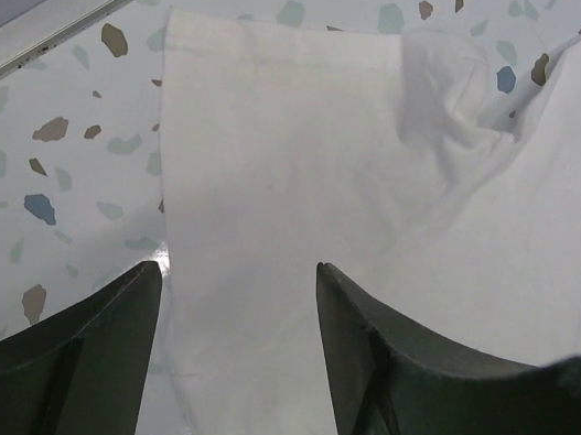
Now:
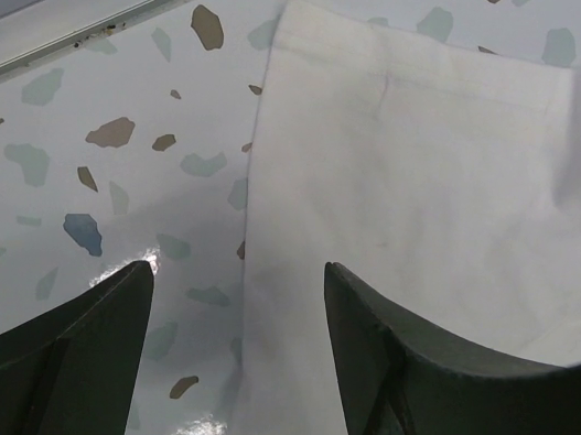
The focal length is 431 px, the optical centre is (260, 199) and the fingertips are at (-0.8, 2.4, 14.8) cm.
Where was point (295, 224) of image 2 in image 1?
[200, 181]
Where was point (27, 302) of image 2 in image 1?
[3, 266]
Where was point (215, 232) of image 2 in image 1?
[140, 195]
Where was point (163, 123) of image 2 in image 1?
[90, 117]
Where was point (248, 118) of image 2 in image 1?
[154, 105]
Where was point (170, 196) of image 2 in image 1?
[102, 172]
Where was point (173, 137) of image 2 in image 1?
[99, 127]
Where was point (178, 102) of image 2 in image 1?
[99, 100]
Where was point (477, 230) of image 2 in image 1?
[341, 167]
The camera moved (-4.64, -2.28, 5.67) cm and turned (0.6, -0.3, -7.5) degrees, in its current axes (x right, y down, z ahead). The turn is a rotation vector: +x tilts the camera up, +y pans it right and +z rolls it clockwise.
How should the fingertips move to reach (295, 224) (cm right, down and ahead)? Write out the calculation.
Same point in image 1: (200, 181)
Lens distortion: small
With the camera's turn undone = (200, 181) rotated by (-0.6, 0.3, 7.5) degrees = (205, 178)
Disparity in x = 205 − 295 = -90 px
Pixels from centre = 205 − 260 = -55 px
Depth = (focal length × move right − pixels from centre × move ahead) ÷ disparity = (431 × (-4.64) − (-55) × 5.67) ÷ (-90) = (-1999.84 − (-311.85)) ÷ (-90) = -1687.99 ÷ (-90) = 18.8 cm
Right of the camera = (x − centre x) × depth ÷ focal length = (295 − 260) × 18.8 ÷ 431 = 1.5 cm
Down from the camera = (y − centre y) × depth ÷ focal length = (224 − 199) × 18.8 ÷ 431 = 1.1 cm
From the fingertips = (right, down, depth) − fingertips = (1.5, 1.1, 18.8) − (-0.8, 2.4, 14.8) = (2.3, -1.3, 4.0) cm
Would closing now pinch that exact spot? no
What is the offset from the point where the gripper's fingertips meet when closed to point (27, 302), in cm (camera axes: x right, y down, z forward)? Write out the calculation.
Same point in image 1: (3, 266)
Lens distortion: small
With the camera's turn undone = (3, 266) rotated by (-0.6, 0.3, 7.5) degrees = (-1, 236)
Disparity in y = 236 − 302 = -66 px
Pixels from centre = 236 − 199 = 37 px
Depth = (focal length × move down − pixels from centre × move ahead) ÷ disparity = (431 × (-2.28) − 37 × 5.67) ÷ (-66) = (-982.68 − 209.79) ÷ (-66) = -1192.47 ÷ (-66) = 18.1 cm
Right of the camera ≈ -10.0 cm
Down from the camera ≈ 4.3 cm
From the fingertips = (right, down, depth) − fingertips = (-10.0, 4.3, 18.1) − (-0.8, 2.4, 14.8) = (-9.2, 1.9, 3.3) cm
Would closing now pinch that exact spot? no
